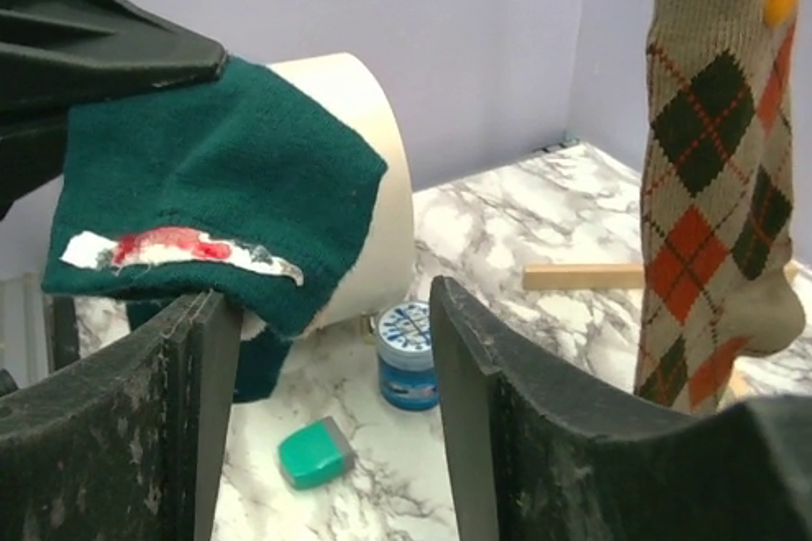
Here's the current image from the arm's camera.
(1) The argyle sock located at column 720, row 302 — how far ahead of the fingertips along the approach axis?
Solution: 0.056 meters
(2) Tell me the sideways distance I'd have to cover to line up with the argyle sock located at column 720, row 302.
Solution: 0.154 meters to the right
